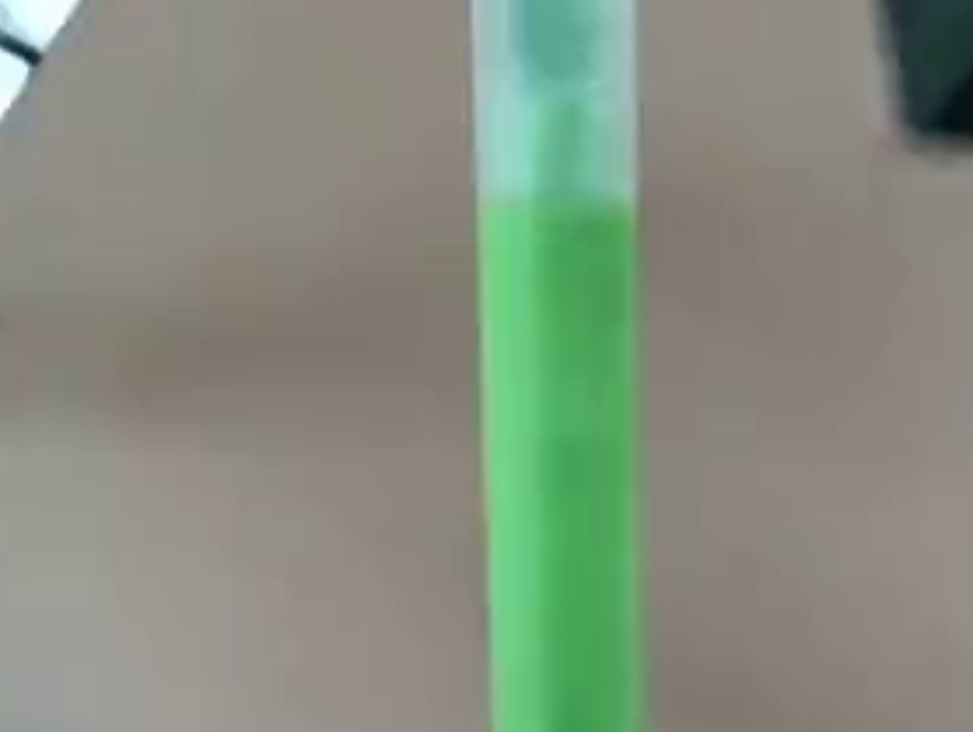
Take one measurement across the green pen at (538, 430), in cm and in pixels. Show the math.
True size ≈ 1.5 cm
Opposite edges: (484, 431), (634, 429)
Size in the image = √((634 - 484)² + (431 - 429)²) = 150 px
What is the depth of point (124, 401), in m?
0.51
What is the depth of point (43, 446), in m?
0.51
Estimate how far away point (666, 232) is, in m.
0.50
